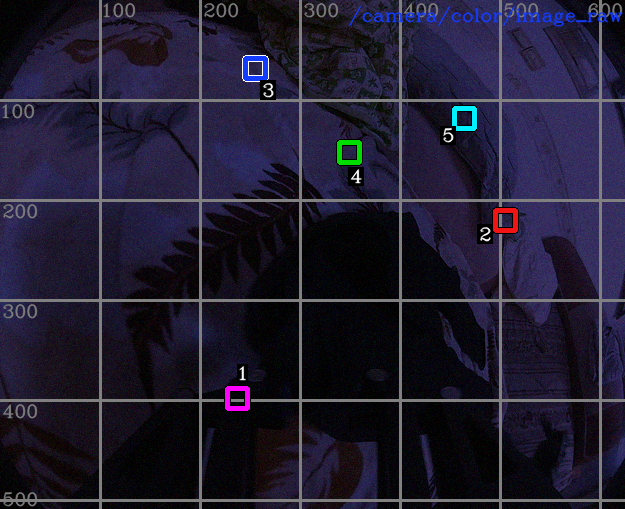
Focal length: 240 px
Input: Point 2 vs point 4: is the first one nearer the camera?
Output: No.
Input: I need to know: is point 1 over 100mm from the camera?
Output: No.
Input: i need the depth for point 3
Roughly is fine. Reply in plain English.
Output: Looks like 255mm.
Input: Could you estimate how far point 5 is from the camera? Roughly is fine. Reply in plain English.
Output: 399mm.
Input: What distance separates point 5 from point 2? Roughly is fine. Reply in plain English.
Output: Looks like 376mm.
